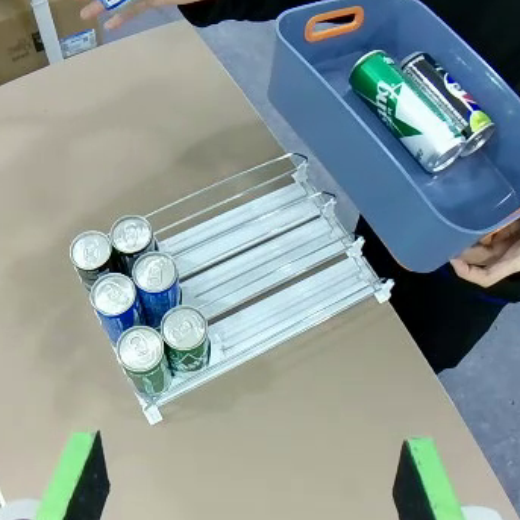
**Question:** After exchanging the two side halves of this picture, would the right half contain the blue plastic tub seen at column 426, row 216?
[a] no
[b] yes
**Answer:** a

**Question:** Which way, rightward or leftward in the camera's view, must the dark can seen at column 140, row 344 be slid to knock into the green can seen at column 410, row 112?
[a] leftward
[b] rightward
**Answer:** b

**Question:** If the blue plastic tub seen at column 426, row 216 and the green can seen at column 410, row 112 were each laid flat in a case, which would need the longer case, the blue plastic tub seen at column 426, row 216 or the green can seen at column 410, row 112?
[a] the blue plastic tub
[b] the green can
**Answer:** a

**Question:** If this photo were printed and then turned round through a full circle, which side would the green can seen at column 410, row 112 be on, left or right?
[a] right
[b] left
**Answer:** a

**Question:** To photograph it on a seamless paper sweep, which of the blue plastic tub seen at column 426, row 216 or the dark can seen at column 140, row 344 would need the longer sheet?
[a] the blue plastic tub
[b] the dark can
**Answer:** a

